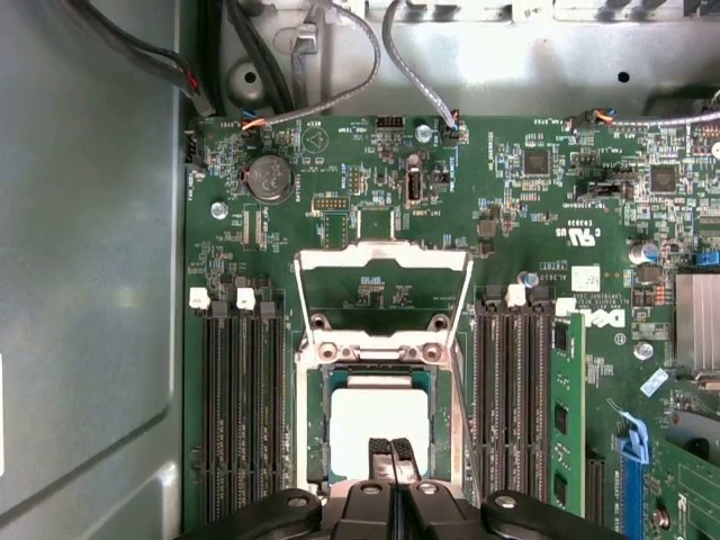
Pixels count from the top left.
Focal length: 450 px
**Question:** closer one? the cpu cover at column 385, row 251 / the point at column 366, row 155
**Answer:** The cpu cover at column 385, row 251.

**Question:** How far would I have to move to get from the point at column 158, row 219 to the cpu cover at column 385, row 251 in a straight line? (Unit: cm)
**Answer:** 10.2 cm.

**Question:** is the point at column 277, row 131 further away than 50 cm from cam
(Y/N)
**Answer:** N.

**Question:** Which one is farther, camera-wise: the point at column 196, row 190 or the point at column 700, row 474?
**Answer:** The point at column 196, row 190.

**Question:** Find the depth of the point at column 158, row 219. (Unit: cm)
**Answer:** 18.8 cm.

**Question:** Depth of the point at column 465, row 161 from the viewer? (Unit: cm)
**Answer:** 20.5 cm.

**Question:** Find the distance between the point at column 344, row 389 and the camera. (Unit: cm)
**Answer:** 19.7 cm.

